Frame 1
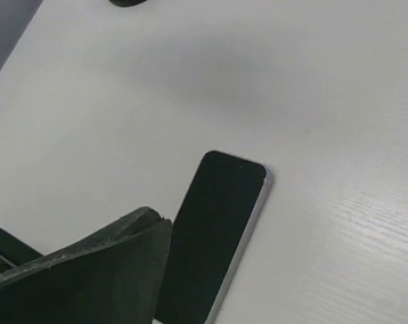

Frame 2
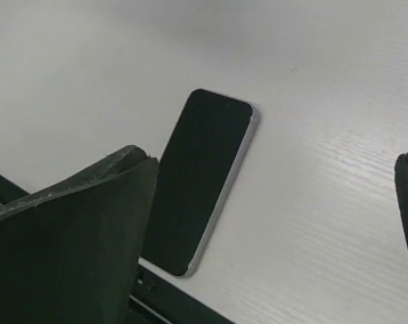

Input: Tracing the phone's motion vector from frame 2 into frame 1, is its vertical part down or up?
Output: down
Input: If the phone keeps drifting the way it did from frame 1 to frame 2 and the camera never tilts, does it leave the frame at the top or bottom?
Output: top
